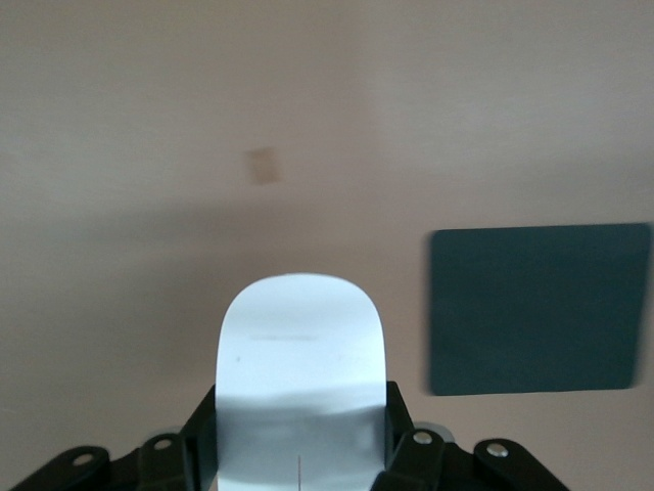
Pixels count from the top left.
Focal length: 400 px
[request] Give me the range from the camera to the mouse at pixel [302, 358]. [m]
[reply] 0.138 m
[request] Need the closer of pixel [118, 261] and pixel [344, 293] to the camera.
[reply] pixel [344, 293]
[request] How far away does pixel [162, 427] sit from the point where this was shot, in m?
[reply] 0.393 m
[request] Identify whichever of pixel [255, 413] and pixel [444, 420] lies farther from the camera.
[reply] pixel [444, 420]
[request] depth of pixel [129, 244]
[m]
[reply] 0.352 m
